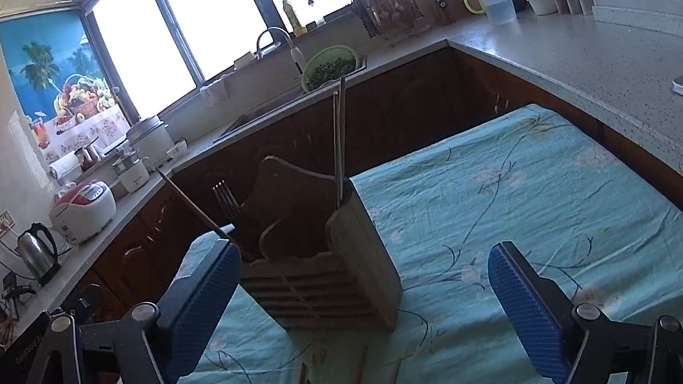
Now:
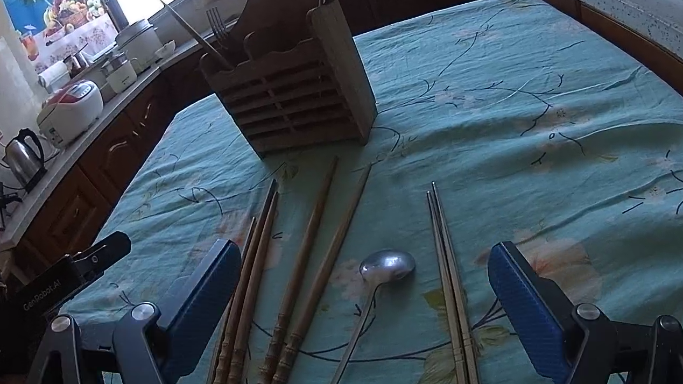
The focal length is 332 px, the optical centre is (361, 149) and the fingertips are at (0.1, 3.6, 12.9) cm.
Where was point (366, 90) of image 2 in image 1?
[390, 273]
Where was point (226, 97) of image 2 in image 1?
[246, 283]
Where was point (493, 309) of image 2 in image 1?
out of view
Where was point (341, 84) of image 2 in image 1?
[365, 286]
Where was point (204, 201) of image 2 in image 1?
[233, 371]
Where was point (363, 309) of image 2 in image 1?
out of view
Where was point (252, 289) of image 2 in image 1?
out of view
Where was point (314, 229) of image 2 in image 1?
out of view
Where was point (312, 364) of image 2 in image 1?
out of view
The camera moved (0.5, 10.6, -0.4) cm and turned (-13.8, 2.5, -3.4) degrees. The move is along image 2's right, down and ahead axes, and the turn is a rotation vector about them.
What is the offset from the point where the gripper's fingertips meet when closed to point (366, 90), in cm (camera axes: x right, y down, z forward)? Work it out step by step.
In image 1: (390, 273)
Lens distortion: too large to triangulate
Depth by eye ≈ 32.7 cm
Right of the camera = (x − centre x) × depth / focal length = (366 − 361) × 32.7 / 332 = 0.5 cm
Down from the camera = (y − centre y) × depth / focal length = (90 − 149) × 32.7 / 332 = -5.8 cm
From the fingertips = (right, down, depth) − fingertips = (0.5, -5.8, 32.7) − (0.1, 3.6, 12.9) = (0.4, -9.4, 19.8) cm
Between the fingers? no
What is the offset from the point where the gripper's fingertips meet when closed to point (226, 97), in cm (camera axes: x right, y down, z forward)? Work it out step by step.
In image 1: (246, 283)
Lens distortion: too large to triangulate
Depth by eye ≈ 31.7 cm
Right of the camera ≈ -13.9 cm
Down from the camera ≈ -5.3 cm
From the fingertips = (right, down, depth) − fingertips = (-13.9, -5.3, 31.7) − (0.1, 3.6, 12.9) = (-14.0, -8.9, 18.8) cm
Between the fingers? no
